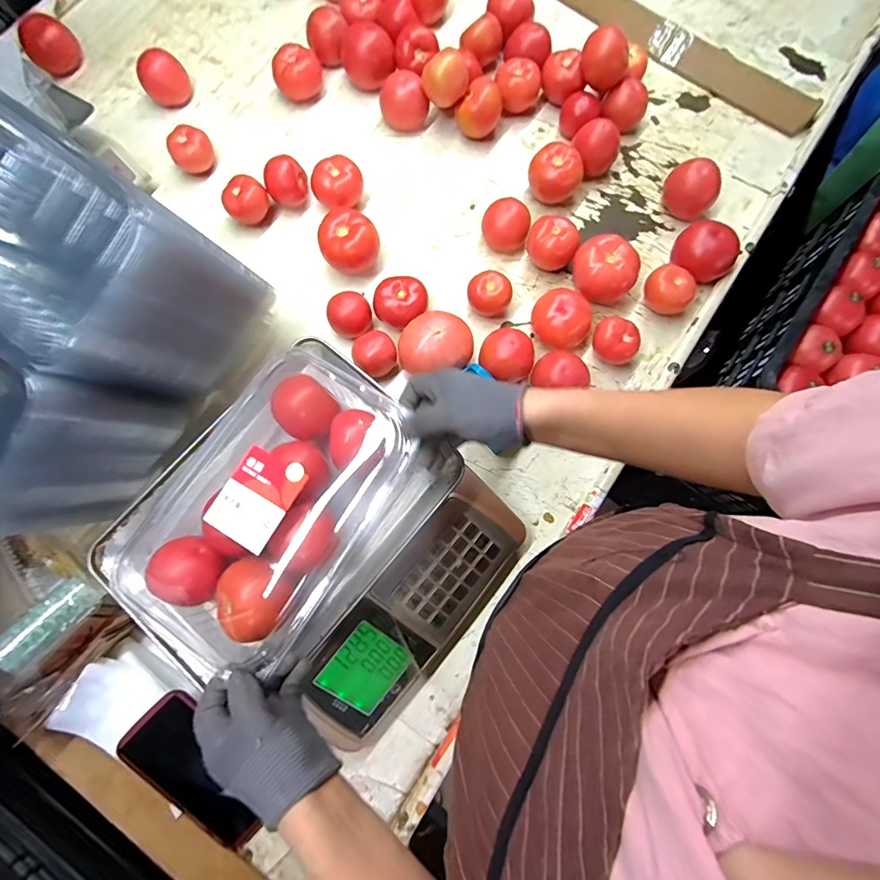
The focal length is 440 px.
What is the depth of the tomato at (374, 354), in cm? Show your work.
Edge pixels: (375, 329), (375, 380)
Real span ≈ 6.9 cm
Span in pixels = 380 - 329 = 51 px
Distance = focal length * real span / span in pixels = 440 * 6.9 / 51 = 59.5 cm
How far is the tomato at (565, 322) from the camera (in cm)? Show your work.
Edge pixels: (562, 287), (562, 349)
Real span ≈ 8.5 cm
Span in pixels = 349 - 287 = 62 px
Distance = focal length * real span / span in pixels = 440 * 8.5 / 62 = 60.3 cm
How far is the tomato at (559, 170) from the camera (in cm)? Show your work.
Edge pixels: (556, 141), (556, 206)
Real span ≈ 9.6 cm
Span in pixels = 206 - 141 = 65 px
Distance = focal length * real span / span in pixels = 440 * 9.6 / 65 = 65.0 cm
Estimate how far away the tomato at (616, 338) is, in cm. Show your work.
Edge pixels: (616, 315), (616, 366)
Real span ≈ 6.8 cm
Span in pixels = 366 - 315 = 51 px
Distance = focal length * real span / span in pixels = 440 * 6.8 / 51 = 58.7 cm
